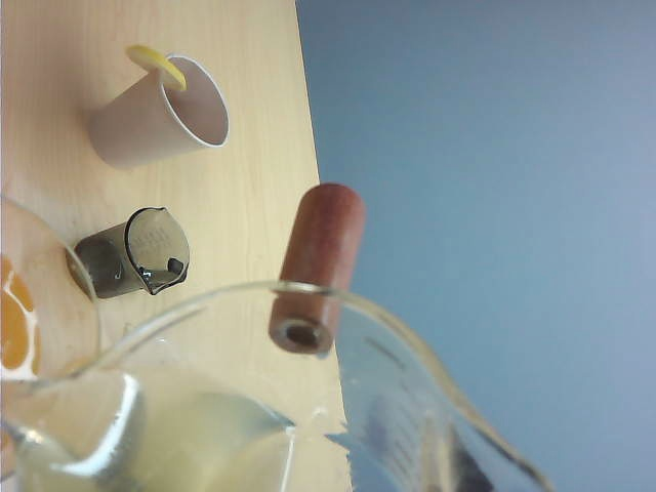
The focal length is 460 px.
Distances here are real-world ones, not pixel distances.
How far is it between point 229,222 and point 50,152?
0.204m

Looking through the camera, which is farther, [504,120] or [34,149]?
[504,120]

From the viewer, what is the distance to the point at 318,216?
11.3 cm

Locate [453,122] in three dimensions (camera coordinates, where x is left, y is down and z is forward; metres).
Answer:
(-0.181, -0.185, 0.707)

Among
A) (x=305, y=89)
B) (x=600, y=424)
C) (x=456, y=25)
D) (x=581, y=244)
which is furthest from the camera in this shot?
(x=305, y=89)

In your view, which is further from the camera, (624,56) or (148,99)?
(624,56)

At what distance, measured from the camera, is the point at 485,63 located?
707 millimetres

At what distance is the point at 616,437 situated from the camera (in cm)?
54.9

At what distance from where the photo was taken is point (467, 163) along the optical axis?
26.94 inches

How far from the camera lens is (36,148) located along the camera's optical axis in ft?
1.109

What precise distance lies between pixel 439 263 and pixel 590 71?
0.335 meters

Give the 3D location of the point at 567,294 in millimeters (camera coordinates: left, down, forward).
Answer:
(-299, 64, 599)

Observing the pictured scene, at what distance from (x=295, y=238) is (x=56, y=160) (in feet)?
1.037

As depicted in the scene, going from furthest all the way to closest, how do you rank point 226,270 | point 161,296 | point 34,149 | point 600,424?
1. point 600,424
2. point 226,270
3. point 161,296
4. point 34,149

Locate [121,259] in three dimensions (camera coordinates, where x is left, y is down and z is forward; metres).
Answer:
(0.143, 0.010, 0.315)

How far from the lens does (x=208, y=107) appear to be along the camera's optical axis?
40.4 cm

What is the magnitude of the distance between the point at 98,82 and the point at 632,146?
62.3 centimetres

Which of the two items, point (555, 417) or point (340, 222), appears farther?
point (555, 417)

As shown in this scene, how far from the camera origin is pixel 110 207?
1.259 ft

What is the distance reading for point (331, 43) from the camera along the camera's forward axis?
838 mm

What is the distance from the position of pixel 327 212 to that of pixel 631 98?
2.184 ft

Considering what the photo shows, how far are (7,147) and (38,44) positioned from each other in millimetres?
98

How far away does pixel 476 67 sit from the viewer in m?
0.711
